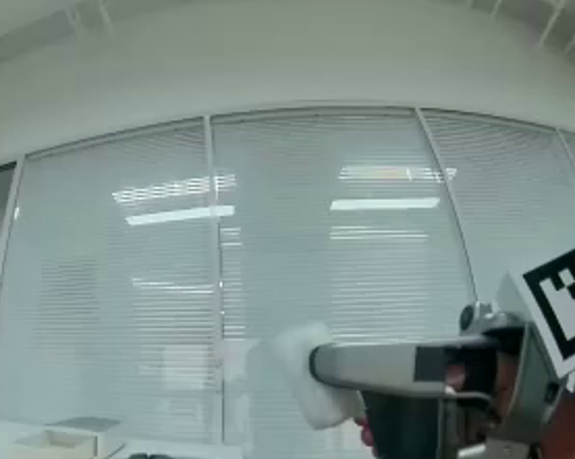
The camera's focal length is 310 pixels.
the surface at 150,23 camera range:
1775 mm
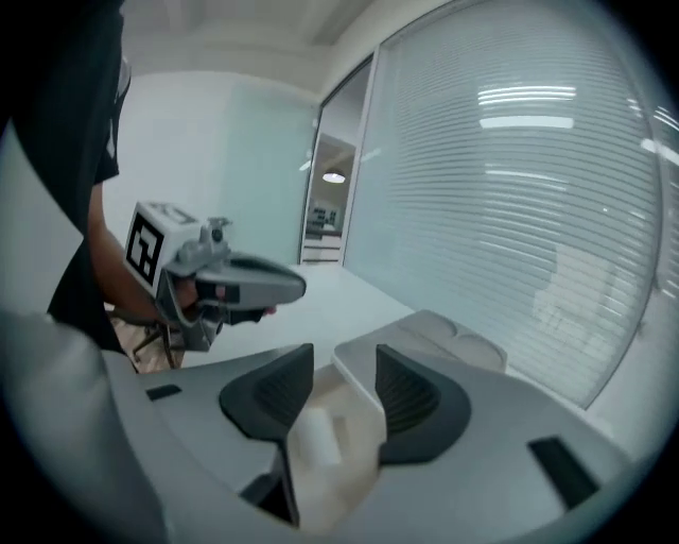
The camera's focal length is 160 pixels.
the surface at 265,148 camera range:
1091 mm
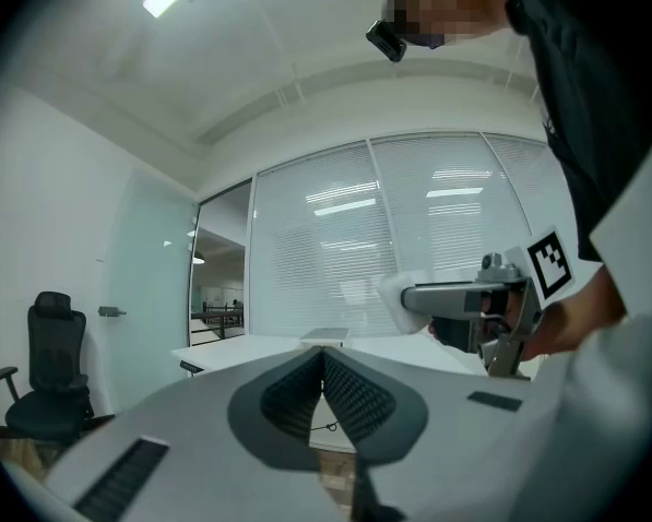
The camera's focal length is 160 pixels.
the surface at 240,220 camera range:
2315 mm
